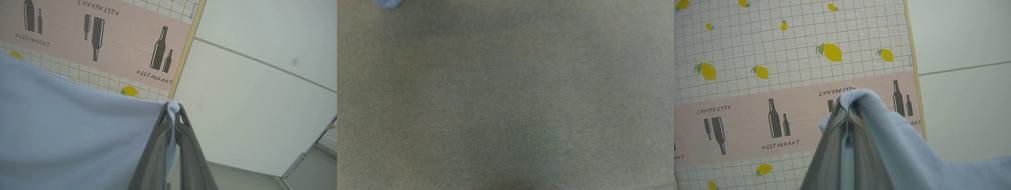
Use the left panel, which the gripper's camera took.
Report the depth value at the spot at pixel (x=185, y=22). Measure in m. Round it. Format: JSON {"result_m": 0.53}
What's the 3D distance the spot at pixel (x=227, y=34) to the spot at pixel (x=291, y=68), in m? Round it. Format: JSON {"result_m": 0.44}
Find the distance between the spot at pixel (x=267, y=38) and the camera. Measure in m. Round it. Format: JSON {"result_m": 0.69}
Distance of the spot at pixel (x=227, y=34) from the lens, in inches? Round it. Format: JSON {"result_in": 27}
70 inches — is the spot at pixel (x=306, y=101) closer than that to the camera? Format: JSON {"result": true}
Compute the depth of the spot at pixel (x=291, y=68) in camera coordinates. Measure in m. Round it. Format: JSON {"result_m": 0.75}
